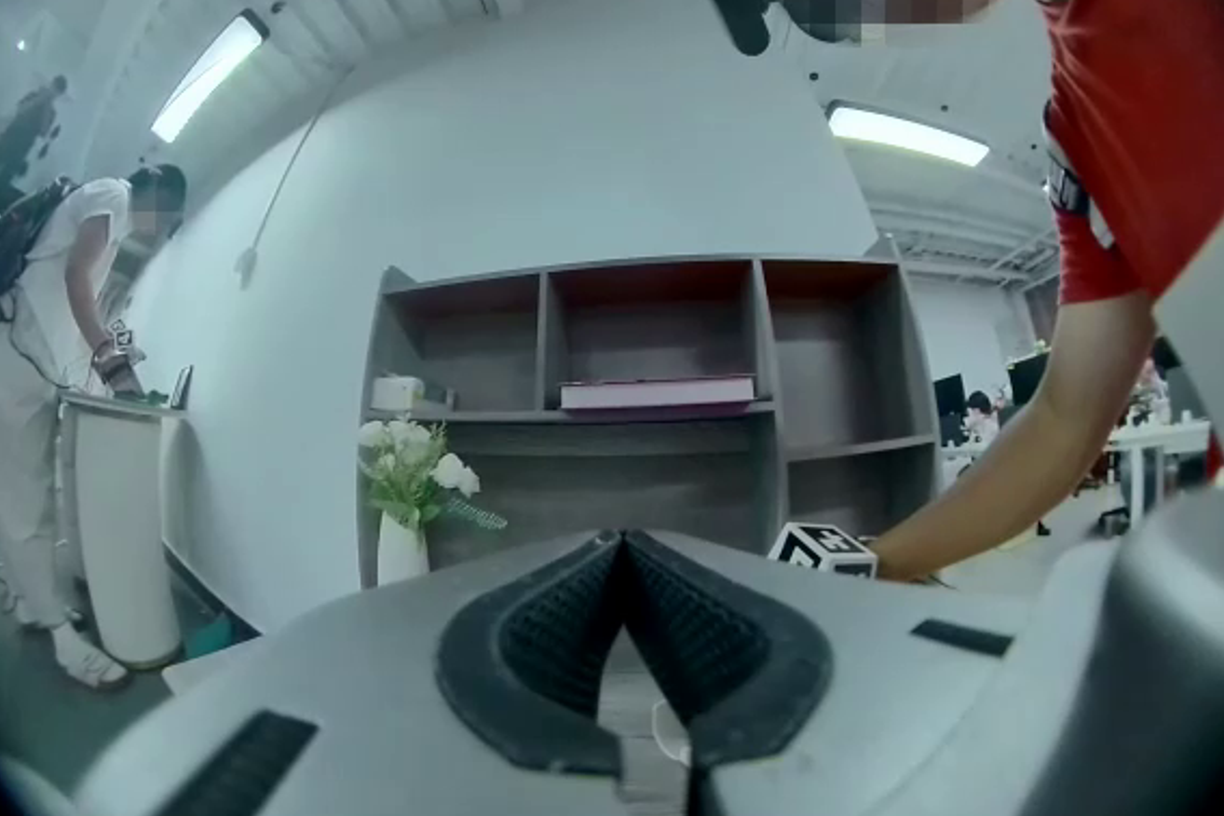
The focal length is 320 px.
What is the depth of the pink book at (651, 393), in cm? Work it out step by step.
Actual size ~ 23.9 cm
Edges: (559, 398), (753, 388)
Apparent size = sqrt((753 - 559)**2 + (398 - 388)**2) = 194 px
Distance = focal length * actual size / apparent size = 320 * 23.9 / 194 = 39.4 cm
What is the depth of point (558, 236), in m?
0.645
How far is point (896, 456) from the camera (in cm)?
41.6
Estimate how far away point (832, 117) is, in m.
1.201
